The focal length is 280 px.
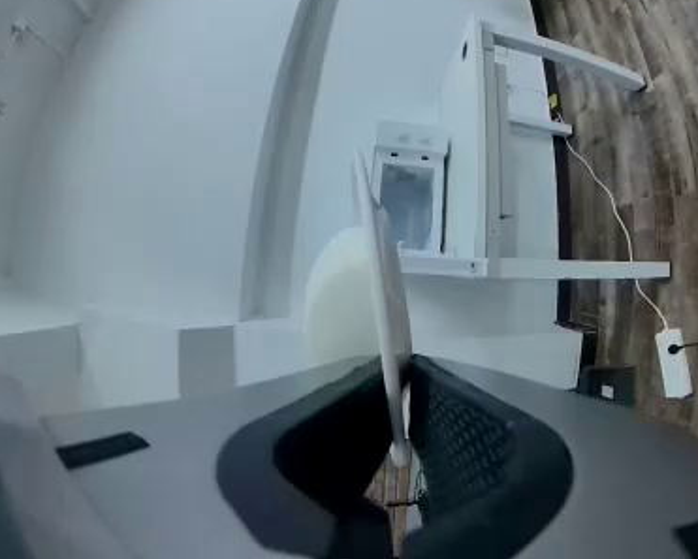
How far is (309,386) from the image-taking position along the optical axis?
0.090m

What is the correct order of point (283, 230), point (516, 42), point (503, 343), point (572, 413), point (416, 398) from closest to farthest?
point (572, 413)
point (416, 398)
point (516, 42)
point (503, 343)
point (283, 230)

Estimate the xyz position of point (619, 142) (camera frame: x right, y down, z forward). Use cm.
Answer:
(112.3, -52.8, 75.2)

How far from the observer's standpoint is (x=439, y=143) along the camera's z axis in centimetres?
82.5

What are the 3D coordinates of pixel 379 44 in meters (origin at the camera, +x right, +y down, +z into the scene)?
(0.101, -1.189, 1.138)

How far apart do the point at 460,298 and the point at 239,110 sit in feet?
4.055

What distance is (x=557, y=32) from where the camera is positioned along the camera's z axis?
0.982 m

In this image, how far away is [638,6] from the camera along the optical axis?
1.371 feet

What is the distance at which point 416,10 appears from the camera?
43.63 inches

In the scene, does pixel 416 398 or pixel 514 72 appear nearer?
pixel 416 398

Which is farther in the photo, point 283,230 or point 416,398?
point 283,230

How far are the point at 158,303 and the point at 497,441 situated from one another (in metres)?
1.339

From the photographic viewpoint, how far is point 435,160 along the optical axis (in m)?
0.859

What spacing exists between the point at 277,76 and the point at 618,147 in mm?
1542

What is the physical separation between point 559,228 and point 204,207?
162.9cm

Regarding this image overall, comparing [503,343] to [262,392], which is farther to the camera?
[503,343]

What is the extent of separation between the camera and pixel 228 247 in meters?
1.098

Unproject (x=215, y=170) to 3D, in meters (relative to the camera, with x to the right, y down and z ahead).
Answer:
(-0.556, -0.413, 1.082)

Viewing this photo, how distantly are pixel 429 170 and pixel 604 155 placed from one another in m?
0.870

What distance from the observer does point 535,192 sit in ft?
3.799

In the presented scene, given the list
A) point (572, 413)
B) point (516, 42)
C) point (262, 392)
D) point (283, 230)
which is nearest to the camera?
point (572, 413)

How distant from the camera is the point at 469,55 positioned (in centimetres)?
63.6

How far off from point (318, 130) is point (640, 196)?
4.618 ft
